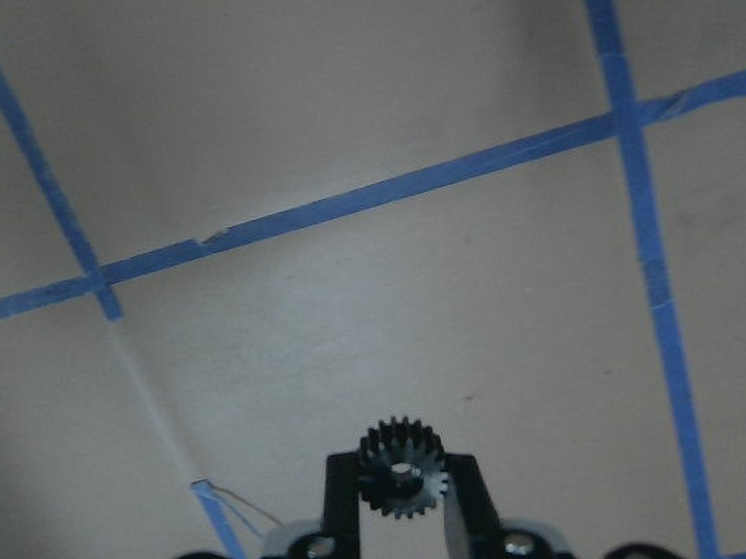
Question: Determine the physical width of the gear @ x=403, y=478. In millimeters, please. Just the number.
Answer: 19

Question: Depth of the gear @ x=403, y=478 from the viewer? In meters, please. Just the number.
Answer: 0.147

